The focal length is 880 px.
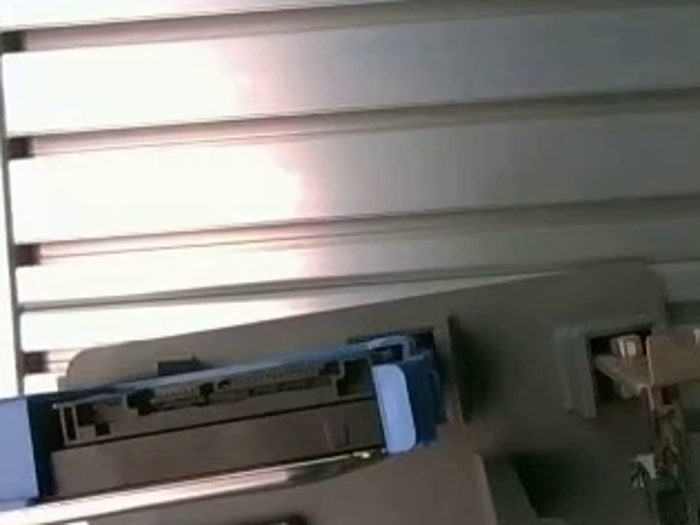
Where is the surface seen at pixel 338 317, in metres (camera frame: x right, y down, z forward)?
(-0.003, 0.020, 0.322)

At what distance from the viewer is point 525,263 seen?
1.050 ft

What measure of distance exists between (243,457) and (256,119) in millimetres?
189

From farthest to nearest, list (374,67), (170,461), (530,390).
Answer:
(374,67) > (530,390) > (170,461)

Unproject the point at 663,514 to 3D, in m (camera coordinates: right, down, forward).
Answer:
(0.090, 0.073, 0.239)

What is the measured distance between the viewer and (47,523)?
0.180 metres

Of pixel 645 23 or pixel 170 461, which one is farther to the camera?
pixel 645 23

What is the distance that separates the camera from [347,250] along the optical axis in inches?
12.94

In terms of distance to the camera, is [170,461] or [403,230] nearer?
[170,461]

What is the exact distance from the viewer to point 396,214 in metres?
0.327

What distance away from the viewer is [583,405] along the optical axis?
0.940 feet

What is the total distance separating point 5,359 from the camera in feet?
1.129

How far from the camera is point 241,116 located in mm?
337

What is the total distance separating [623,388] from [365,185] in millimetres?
125

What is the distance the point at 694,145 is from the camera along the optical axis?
315 millimetres

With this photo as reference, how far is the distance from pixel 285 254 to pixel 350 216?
2.8 cm

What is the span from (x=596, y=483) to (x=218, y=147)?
0.186m

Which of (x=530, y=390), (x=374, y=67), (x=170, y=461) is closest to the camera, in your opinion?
(x=170, y=461)

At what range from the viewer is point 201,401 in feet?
0.571

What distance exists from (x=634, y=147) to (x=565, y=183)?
0.095 feet

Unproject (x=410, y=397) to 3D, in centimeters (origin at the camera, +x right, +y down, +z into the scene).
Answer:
(1.1, 2.4, 15.8)

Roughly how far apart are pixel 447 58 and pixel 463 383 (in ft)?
0.395
